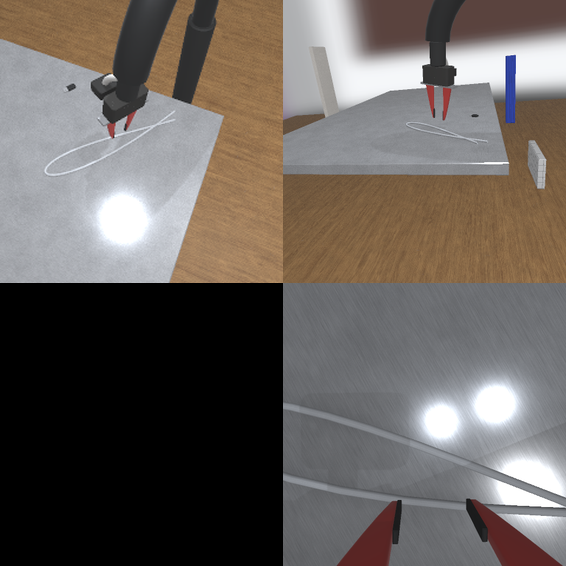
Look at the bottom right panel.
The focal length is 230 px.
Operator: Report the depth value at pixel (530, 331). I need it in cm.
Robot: ~15.8 cm.
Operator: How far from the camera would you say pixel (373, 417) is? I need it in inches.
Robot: ~6.7 in.
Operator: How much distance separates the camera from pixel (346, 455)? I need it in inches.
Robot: ~6.8 in.
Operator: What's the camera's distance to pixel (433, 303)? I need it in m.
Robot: ~0.163 m.
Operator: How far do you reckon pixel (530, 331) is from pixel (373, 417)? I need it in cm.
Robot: ~12.3 cm.
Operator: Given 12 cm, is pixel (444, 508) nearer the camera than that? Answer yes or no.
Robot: No.
